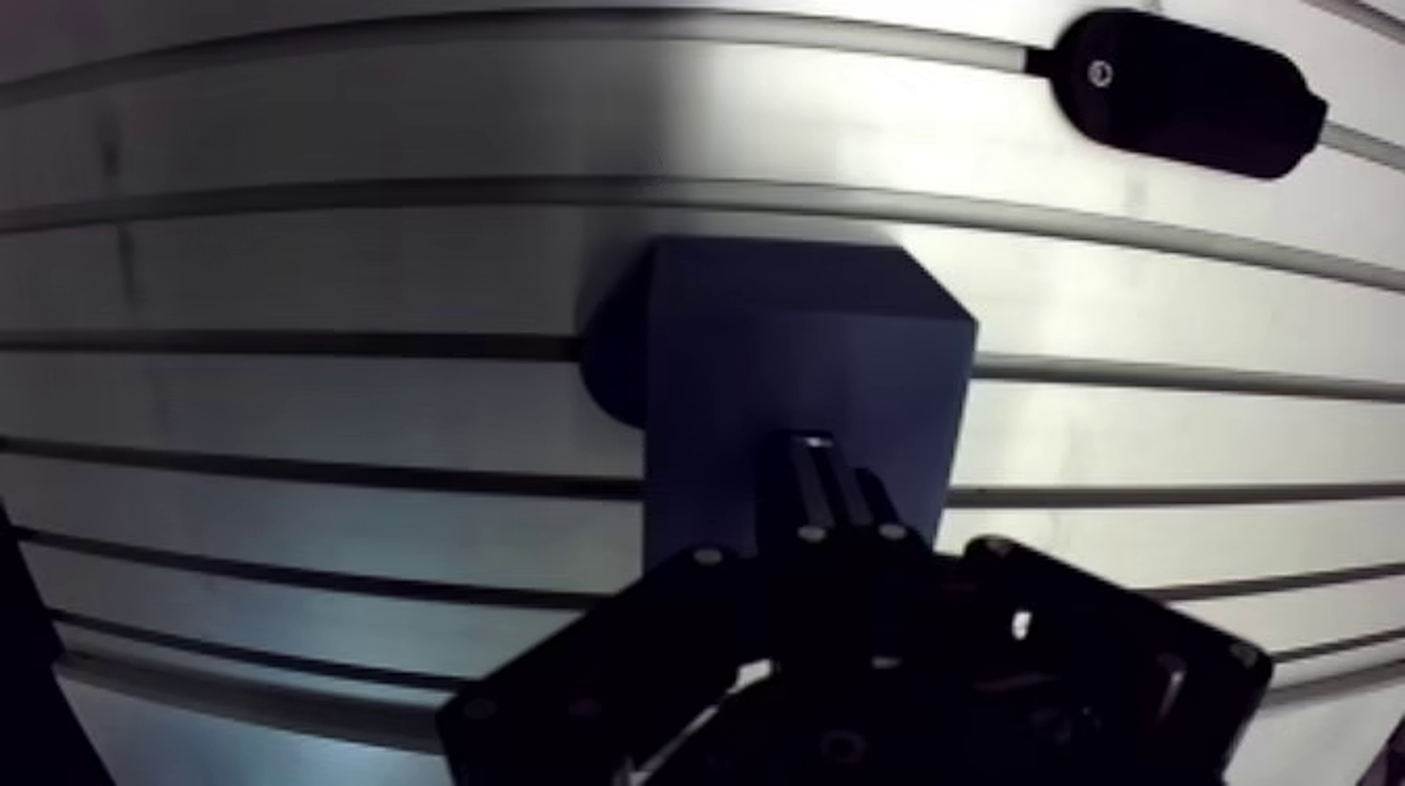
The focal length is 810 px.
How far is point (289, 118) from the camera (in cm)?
21.8
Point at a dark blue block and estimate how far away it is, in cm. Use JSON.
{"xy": [812, 337], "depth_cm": 17.4}
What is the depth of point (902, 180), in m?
0.224
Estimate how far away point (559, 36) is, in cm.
21.2
